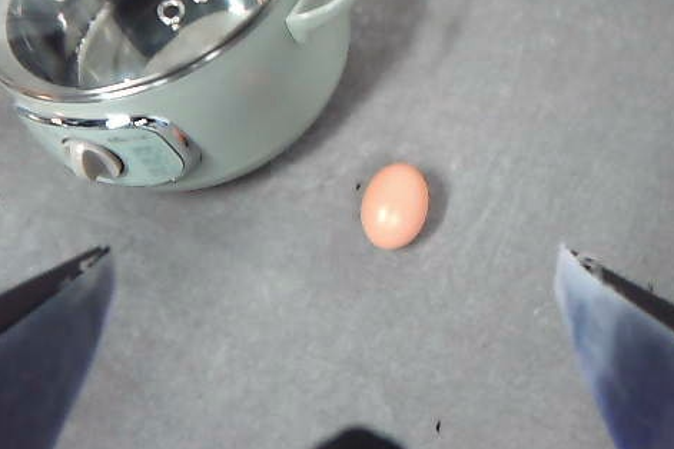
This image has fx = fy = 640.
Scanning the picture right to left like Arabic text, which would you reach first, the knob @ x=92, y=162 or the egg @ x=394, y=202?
the egg
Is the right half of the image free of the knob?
yes
